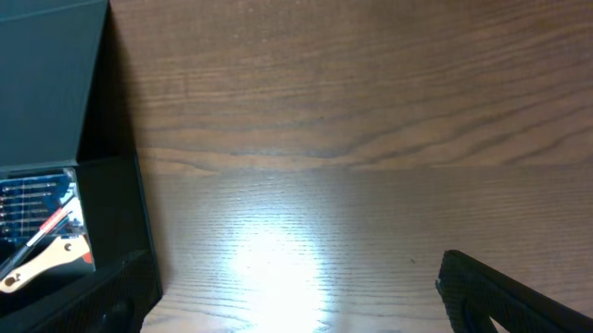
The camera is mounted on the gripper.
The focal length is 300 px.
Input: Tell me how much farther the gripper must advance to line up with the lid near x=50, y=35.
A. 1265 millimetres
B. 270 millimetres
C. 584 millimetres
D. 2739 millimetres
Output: B
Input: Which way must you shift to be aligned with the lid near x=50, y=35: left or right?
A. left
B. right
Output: A
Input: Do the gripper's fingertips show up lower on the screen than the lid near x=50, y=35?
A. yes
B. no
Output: A
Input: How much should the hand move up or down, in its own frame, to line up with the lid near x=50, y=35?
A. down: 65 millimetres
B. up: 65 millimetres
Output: B
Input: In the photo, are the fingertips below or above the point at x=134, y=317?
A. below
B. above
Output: B
